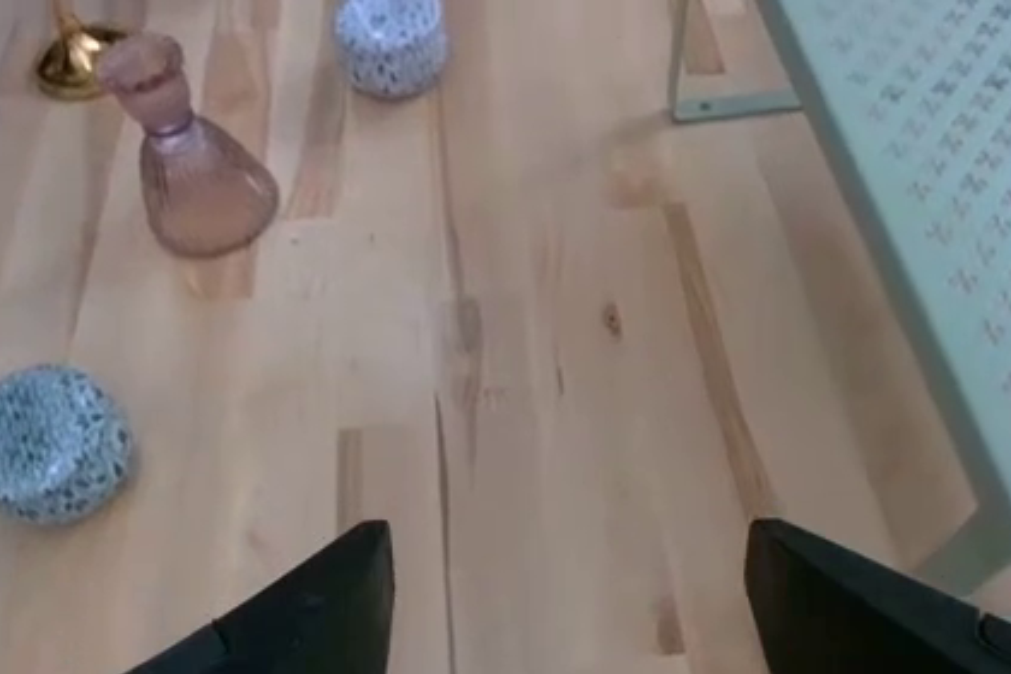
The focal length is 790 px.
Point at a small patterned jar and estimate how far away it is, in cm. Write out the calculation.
Location: (39, 436)
Edge pixels: (9, 514), (80, 372)
Apparent span = √((80 - 9)² + (514 - 372)²) = 159 px
Physical span ≈ 6.2 cm
Depth = focal length · physical span / apparent span = 790 · 6.2 / 159 = 30.8 cm
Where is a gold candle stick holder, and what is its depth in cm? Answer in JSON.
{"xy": [66, 63], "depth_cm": 47.4}
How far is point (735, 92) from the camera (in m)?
0.436
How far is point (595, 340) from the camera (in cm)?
36.0
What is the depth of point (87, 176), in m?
0.433
